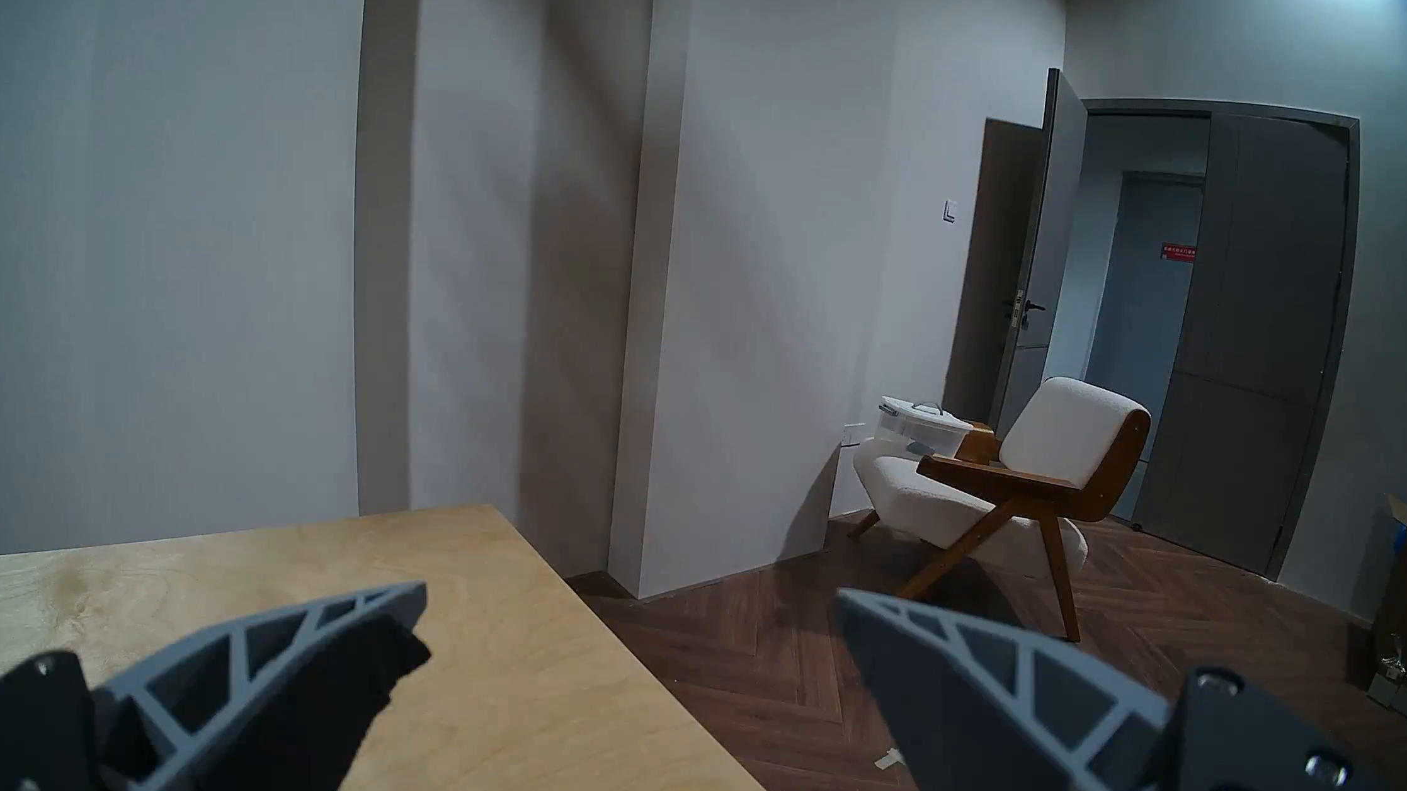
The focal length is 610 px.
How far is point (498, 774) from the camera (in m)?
0.286
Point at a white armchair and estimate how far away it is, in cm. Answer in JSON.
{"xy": [1072, 446], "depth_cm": 178.0}
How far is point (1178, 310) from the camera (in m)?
3.829
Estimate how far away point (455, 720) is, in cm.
31.9
